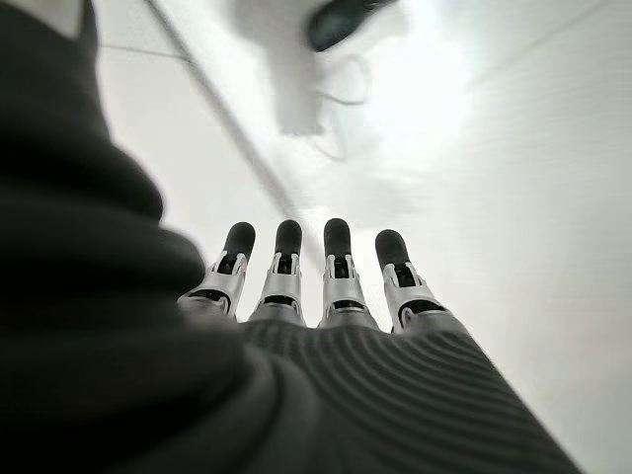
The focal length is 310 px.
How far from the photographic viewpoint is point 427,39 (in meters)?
0.53

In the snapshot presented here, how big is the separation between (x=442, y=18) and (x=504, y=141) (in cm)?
23.7

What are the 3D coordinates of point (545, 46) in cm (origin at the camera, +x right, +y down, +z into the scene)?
(38.7, -26.5, 49.2)

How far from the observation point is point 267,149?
0.65m

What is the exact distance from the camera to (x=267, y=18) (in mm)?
539

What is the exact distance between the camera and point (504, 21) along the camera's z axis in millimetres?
497

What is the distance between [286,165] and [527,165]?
1.469ft

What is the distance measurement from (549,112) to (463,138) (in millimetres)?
128

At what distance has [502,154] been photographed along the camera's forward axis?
0.58 meters

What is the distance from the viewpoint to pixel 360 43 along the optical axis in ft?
1.82

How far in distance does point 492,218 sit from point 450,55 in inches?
12.58

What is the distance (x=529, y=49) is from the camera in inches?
19.67

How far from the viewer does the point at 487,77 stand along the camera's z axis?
532mm

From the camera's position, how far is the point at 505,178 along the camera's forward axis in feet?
1.95

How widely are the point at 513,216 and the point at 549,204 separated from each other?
58 millimetres

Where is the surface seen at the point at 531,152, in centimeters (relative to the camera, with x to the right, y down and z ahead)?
(42.1, -11.7, 56.5)

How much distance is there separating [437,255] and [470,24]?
1.427 ft

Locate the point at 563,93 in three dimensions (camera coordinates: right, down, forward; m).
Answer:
(0.433, -0.202, 0.515)
